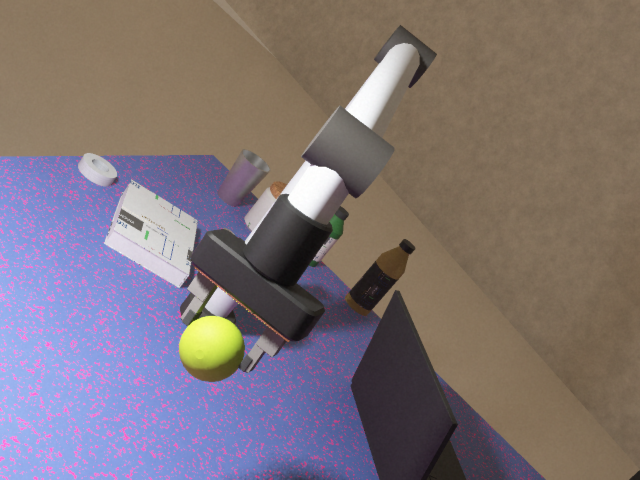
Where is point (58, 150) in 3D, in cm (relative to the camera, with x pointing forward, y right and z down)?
(322.9, -93.0, -31.8)

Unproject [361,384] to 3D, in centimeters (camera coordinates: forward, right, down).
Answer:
(147.0, 6.7, 23.4)

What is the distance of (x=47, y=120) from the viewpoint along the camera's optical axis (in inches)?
132.32

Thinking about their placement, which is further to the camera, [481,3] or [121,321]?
[481,3]

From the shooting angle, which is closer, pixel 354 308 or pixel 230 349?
pixel 230 349

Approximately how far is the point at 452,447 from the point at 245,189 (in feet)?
2.055

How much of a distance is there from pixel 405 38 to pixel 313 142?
491 mm

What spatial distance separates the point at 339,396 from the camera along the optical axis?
1.459 m

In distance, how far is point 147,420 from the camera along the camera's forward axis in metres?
1.098

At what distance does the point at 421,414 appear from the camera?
4.128ft

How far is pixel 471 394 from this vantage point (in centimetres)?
391.5

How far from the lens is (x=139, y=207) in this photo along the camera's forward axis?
1.461 meters

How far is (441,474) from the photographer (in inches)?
56.91

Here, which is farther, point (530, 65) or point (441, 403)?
point (530, 65)

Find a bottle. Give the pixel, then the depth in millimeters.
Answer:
(379, 278), 1747 millimeters

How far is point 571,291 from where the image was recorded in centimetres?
492.1

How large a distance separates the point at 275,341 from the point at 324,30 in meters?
5.606

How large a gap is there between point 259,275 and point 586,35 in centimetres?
463.1

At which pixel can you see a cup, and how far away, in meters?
(243, 177), 1.756 meters
